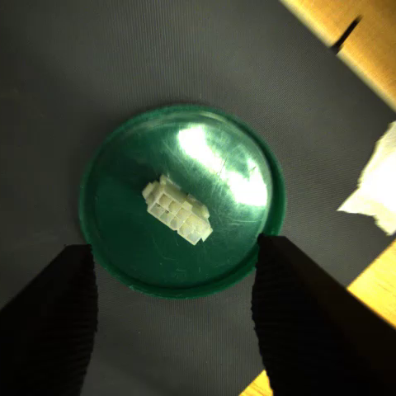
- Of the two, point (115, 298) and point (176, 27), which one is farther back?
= point (115, 298)
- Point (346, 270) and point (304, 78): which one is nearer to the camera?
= point (304, 78)
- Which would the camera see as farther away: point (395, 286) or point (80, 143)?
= point (395, 286)
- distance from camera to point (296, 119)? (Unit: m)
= 0.177
